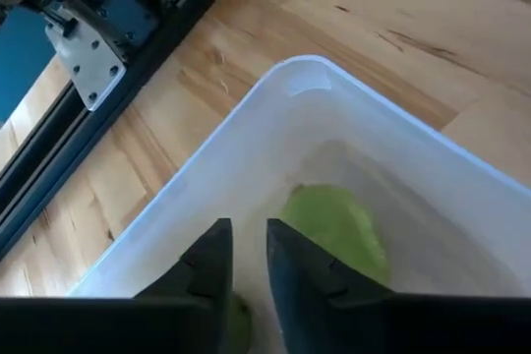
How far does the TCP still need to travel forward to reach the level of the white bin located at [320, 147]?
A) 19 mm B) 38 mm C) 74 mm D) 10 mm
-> C
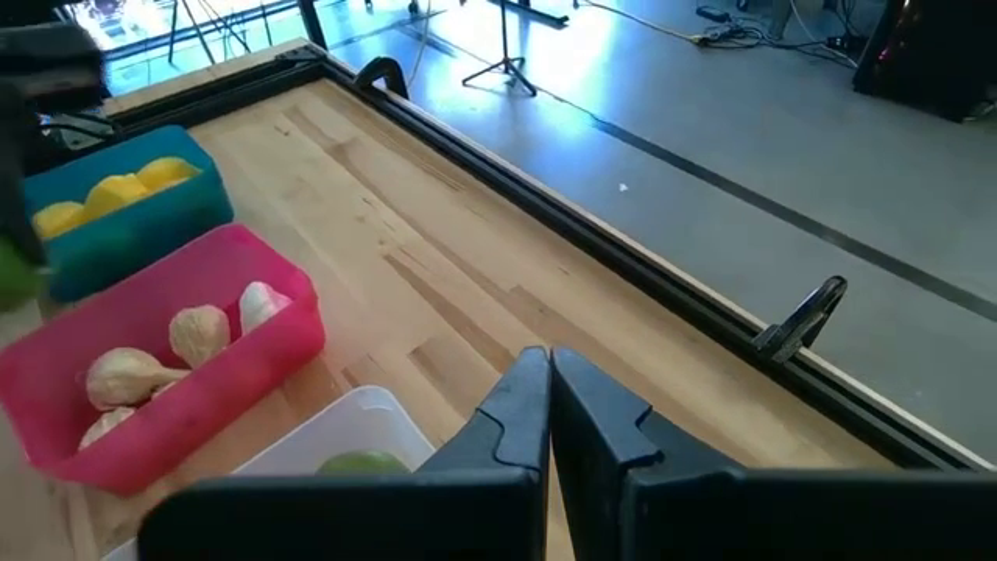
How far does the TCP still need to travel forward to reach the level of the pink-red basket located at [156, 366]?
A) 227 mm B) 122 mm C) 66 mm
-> A
